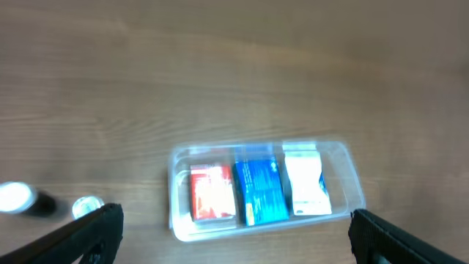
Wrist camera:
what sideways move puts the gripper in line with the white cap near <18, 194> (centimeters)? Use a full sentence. I need to move sideways to line up with the white cap near <18, 194>, and the move is 24.6 cm to the left.
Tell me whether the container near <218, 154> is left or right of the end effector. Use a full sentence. To reach the container near <218, 154>, the hand has to go left.
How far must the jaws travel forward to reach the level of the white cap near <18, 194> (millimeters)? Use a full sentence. In the pointing direction, the distance still to close between the jaws and the white cap near <18, 194> is 137 mm.
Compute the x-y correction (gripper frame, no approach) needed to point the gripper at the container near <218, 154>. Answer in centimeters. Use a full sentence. The sideways and vertical offset from the gripper's axis to the container near <218, 154> is 3.4 cm to the left and 17.3 cm down.
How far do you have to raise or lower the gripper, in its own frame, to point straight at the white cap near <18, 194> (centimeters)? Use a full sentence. The up/down offset of the white cap near <18, 194> from the tool axis, in the tool frame, is 10.8 cm down.
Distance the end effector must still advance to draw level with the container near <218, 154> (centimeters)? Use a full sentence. The forward distance from the fingertips along the gripper's axis to the container near <218, 154> is 33.4 cm.
